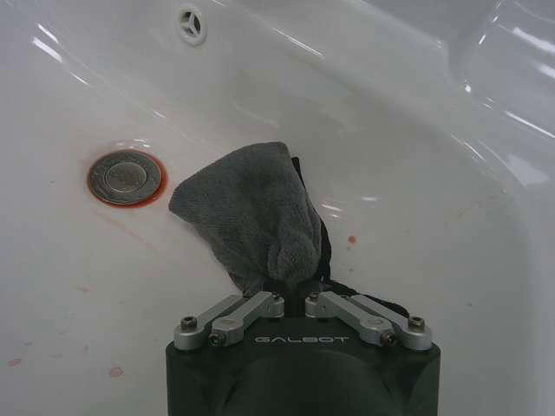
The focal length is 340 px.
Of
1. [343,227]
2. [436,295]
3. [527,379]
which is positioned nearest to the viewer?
[527,379]

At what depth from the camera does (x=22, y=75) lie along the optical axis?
0.310 meters

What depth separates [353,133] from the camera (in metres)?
0.238

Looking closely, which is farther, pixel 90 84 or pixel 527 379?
pixel 90 84

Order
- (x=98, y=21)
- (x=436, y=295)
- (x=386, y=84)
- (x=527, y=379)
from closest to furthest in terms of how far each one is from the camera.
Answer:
(x=527, y=379) < (x=436, y=295) < (x=386, y=84) < (x=98, y=21)

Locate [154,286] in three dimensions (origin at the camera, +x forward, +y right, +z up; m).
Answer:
(0.248, -0.087, -0.056)

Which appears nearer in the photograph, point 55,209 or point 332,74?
point 332,74

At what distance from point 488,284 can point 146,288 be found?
216mm

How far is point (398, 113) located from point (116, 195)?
229 millimetres

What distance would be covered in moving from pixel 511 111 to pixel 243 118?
0.192 m

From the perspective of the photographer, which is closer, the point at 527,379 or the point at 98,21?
the point at 527,379

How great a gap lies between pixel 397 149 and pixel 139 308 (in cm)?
21.0

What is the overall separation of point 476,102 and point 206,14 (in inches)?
7.96

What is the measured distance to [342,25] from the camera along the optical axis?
0.831ft

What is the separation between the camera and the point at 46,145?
0.975ft

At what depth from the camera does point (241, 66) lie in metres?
0.256

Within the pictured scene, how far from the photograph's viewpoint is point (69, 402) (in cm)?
20.3

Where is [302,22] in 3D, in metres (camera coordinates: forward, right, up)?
(0.245, 0.021, 0.137)

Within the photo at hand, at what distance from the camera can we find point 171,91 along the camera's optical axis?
30.1 cm

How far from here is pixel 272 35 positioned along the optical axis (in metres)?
0.236

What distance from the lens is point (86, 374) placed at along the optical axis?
0.695 feet

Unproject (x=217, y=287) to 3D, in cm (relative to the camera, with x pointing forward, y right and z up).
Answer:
(25.3, -4.2, -5.7)

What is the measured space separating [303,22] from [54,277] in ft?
0.843
